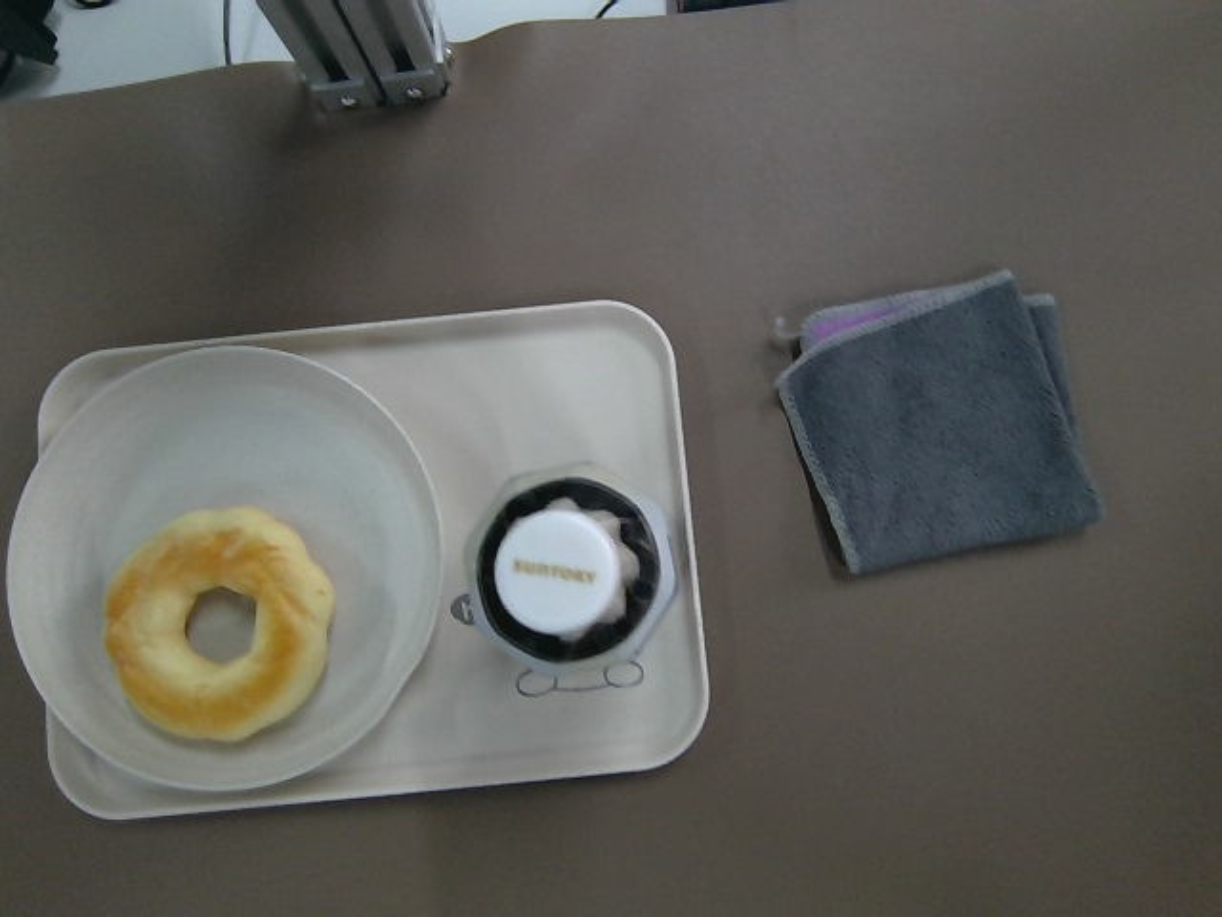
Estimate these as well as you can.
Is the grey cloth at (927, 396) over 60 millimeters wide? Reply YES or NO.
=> YES.
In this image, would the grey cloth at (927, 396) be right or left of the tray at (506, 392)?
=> Right.
